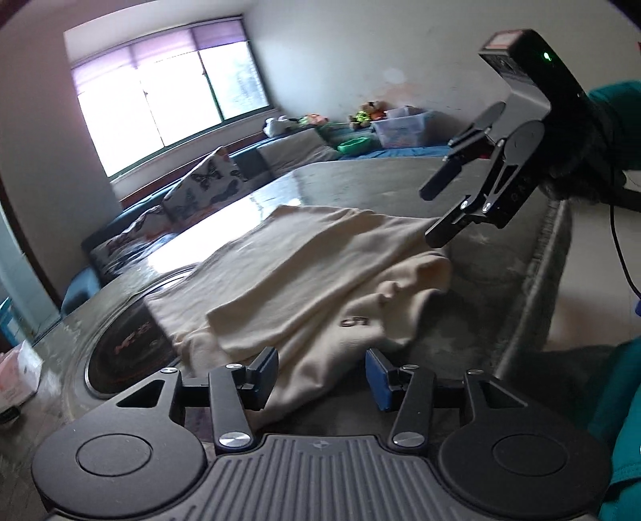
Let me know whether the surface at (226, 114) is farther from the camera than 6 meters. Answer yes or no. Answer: no
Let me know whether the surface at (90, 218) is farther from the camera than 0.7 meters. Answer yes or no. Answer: yes
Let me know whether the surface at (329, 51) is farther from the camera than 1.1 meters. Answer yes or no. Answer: yes
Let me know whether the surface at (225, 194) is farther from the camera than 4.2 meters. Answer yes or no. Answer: no
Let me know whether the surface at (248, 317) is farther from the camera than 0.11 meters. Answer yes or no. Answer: yes
